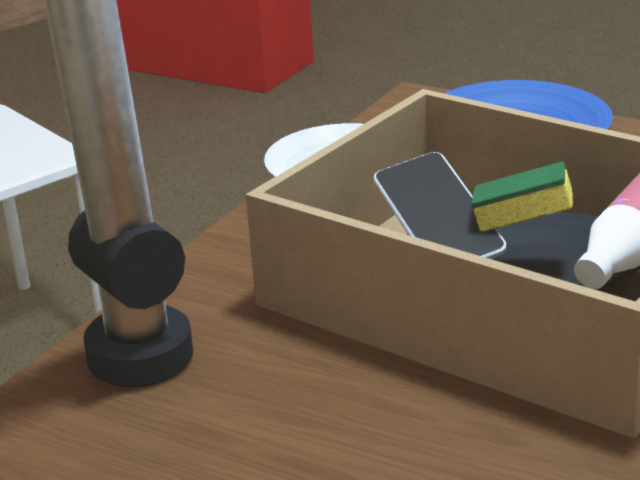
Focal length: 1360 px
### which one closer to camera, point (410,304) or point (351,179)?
point (410,304)

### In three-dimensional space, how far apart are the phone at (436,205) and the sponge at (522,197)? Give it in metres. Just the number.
0.09

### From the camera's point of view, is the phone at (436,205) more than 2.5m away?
no

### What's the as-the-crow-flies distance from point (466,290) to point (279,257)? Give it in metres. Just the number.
0.21

